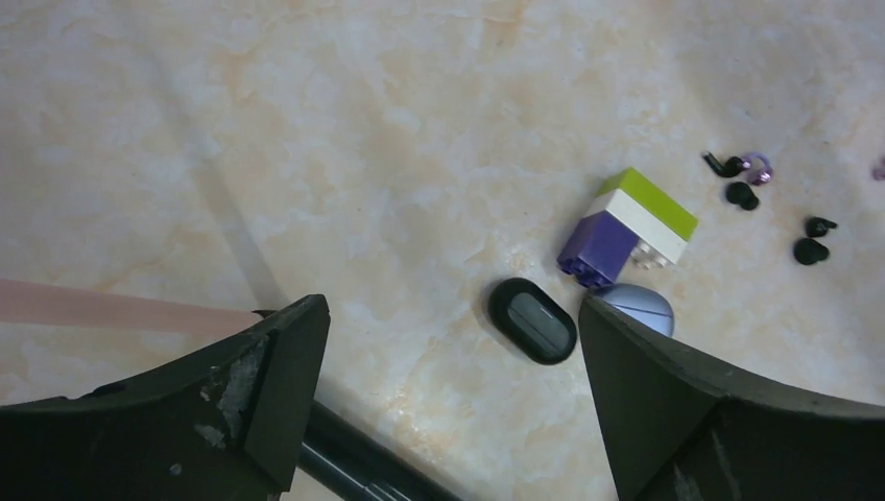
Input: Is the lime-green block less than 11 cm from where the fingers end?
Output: No
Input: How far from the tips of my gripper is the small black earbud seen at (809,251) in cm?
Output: Approx. 36.3 cm
